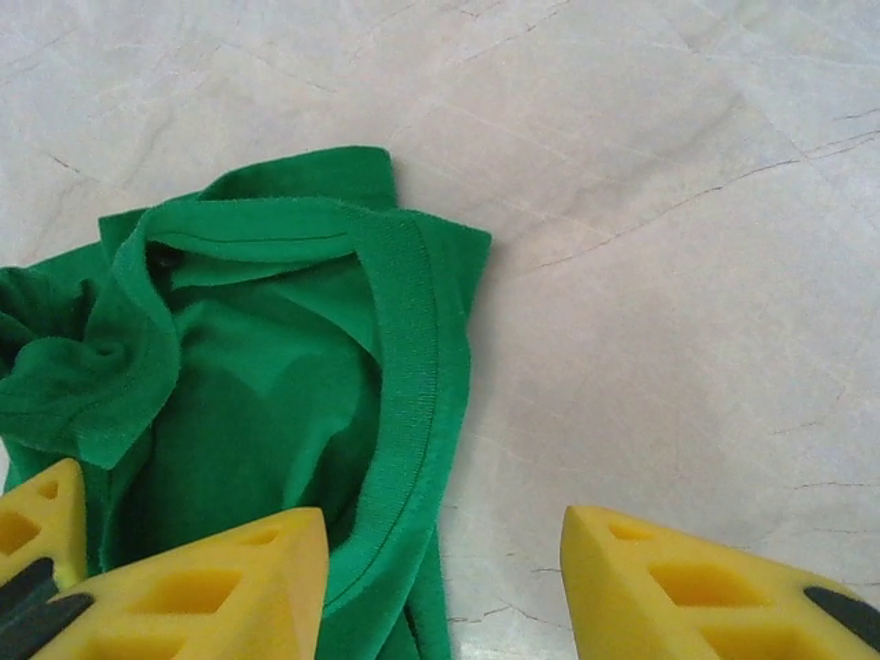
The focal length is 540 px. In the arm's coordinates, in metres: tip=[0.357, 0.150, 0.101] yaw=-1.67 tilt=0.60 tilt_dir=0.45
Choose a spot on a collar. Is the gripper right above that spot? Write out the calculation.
Collar: pixel (413, 344)
Going straight down, the gripper lands at: (531, 450)
Error right in the picture: about -0.025 m
Error up in the picture: about 0.034 m
Picture right, in the arm's axes = (cos(yaw), sin(yaw)) = (cos(-1.67), sin(-1.67)) = (-0.099, -0.995)
Picture up, in the arm's axes = (-sin(yaw), cos(yaw)) = (0.995, -0.099)
Move = error right * picture right + error up * picture up = -0.025 * (-0.099, -0.995) + 0.034 * (0.995, -0.099) = (0.036, 0.022) m
Target = tip + move = (0.357, 0.150) + (0.036, 0.022) = (0.393, 0.172) m
Length of the move = sqrt(0.036^2 + 0.022^2) = 0.042 m
Lined up (within 0.02 m)? 0.042 >= 0.02, so no
